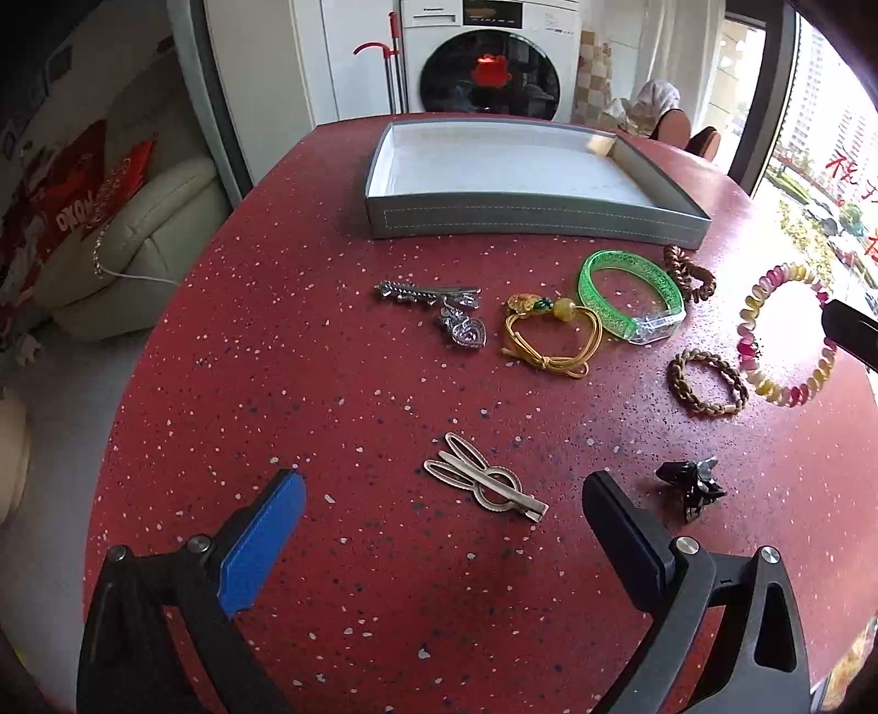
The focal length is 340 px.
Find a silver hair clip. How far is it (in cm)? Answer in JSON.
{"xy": [465, 469], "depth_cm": 14.6}
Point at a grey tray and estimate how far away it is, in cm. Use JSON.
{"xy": [483, 174], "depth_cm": 28.5}
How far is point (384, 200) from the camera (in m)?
0.20
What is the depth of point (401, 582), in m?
0.12
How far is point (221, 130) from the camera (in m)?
0.68
